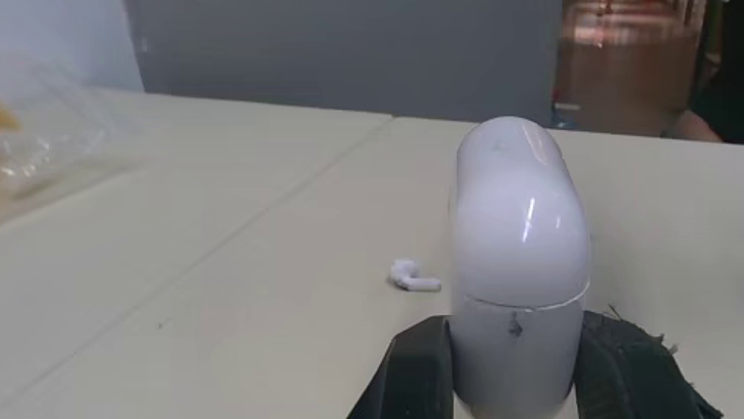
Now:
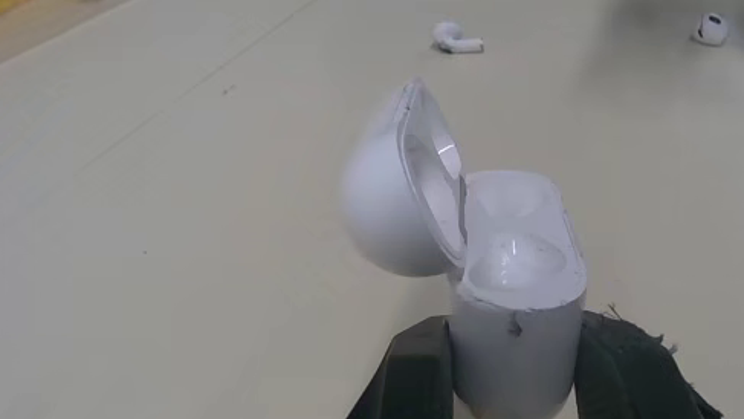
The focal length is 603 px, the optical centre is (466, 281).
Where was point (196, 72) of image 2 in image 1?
[129, 297]
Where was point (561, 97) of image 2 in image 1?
hidden
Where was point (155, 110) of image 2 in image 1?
[77, 346]
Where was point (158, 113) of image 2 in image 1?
[80, 351]
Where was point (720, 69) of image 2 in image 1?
[675, 322]
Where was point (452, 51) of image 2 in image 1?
[409, 288]
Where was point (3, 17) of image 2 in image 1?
out of view
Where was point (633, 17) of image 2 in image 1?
hidden
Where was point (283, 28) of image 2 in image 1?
[228, 247]
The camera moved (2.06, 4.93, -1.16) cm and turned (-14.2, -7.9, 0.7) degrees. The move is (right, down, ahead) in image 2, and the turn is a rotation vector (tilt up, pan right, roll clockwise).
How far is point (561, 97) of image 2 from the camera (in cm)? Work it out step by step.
Match in image 1: hidden, so can't triangulate
Depth by eye ≈ 28.1 cm
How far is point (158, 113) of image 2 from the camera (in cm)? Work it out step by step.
Match in image 1: (80, 351)
Lens distortion: small
Corrected for the turn = (80, 351) rotated by (14.2, 7.9, -0.7) degrees = (188, 205)
Parallax in y = 205 - 113 = 92 px
Pixels from centre = 205 - 281 = -76 px
Depth = (focal length × move down - pixels from centre × move ahead) / parallax = (603 × 4.93 - (-76) × (-1.16)) / 92 = (2972.79 - 88.16) / 92 = 2884.63 / 92 = 31.4 cm
